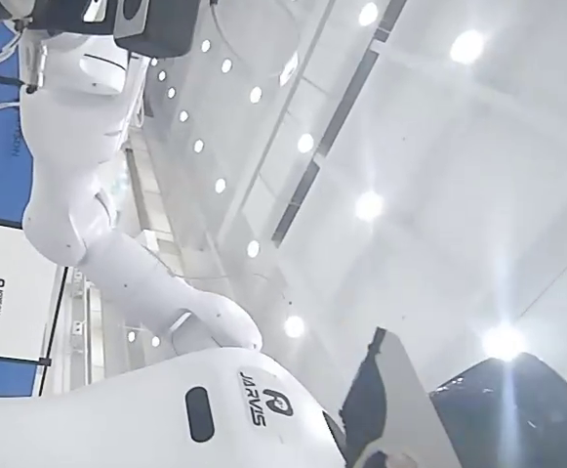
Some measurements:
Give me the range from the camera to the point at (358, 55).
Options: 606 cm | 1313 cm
606 cm
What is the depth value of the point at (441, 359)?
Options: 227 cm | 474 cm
474 cm
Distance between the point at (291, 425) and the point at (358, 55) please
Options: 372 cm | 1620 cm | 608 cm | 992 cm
608 cm
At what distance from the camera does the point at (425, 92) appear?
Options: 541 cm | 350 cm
541 cm
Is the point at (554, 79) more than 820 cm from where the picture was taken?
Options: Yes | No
No
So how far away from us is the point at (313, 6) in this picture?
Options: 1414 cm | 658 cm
658 cm
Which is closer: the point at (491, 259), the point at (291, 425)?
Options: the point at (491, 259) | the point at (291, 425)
the point at (291, 425)
